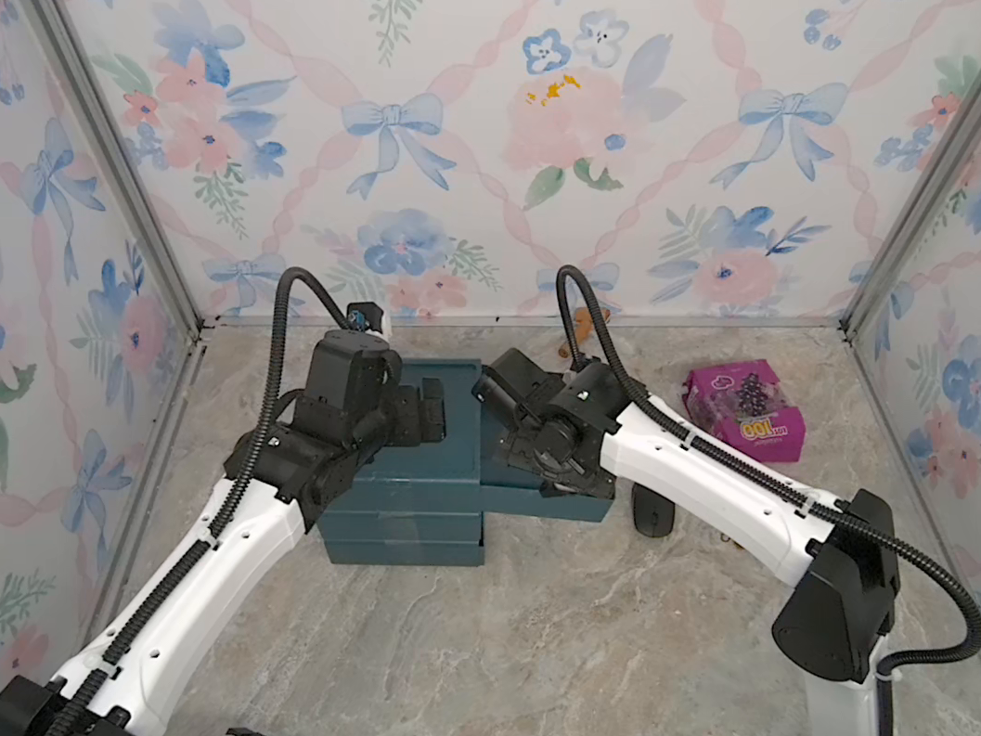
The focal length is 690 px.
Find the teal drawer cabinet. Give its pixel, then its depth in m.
(413, 507), 0.819 m
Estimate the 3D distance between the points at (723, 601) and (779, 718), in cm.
14.9
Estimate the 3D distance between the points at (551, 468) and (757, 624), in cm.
44.2
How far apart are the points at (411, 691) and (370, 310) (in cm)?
47.5
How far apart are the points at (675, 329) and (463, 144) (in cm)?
49.6
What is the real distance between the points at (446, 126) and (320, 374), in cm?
56.2
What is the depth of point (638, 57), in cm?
92.5
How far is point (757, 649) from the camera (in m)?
0.88
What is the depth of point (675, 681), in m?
0.85
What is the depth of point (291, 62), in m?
0.92
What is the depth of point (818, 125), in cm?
99.1
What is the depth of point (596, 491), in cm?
77.4
